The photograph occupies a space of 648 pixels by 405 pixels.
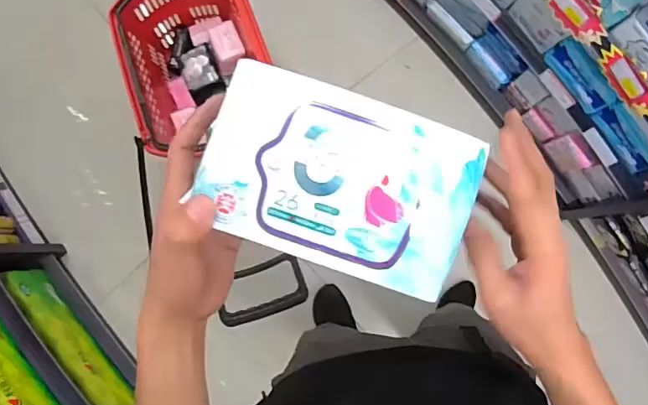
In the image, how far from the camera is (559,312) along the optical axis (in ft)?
1.005

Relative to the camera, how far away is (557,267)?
300 mm

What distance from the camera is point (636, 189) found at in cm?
103.3

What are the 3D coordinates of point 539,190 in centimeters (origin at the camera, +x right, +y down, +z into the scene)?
(13.6, -0.9, 30.8)

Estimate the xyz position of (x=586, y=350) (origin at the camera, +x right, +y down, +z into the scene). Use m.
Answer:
(0.190, 0.103, 0.327)

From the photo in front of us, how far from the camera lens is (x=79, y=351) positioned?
44.04 inches

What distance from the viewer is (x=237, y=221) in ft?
0.958

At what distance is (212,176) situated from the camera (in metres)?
0.294

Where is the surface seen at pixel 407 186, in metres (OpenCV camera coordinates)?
(0.047, -0.010, 0.290)

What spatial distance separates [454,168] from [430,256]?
2.07 inches

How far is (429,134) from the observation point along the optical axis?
0.292 metres

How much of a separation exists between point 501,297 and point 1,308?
1.075 m

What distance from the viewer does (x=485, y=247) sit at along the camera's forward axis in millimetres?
326

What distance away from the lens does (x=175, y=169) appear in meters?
0.341
